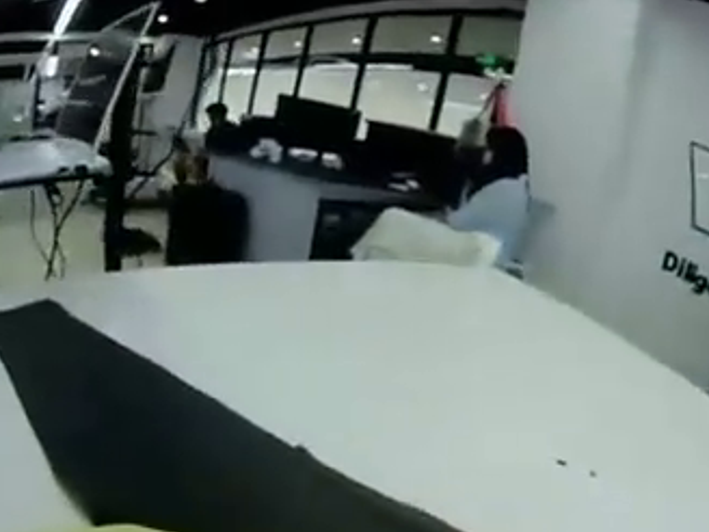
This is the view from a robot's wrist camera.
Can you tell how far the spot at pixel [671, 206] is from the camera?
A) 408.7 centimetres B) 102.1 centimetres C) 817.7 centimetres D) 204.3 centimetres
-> D) 204.3 centimetres
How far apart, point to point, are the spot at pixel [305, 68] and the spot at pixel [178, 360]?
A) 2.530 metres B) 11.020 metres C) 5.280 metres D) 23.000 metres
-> C) 5.280 metres
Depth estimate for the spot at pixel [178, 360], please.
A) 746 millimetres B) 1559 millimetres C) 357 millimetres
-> C) 357 millimetres
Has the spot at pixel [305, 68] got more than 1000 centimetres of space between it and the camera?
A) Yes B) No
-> B) No
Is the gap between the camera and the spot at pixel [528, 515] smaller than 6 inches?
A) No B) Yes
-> A) No
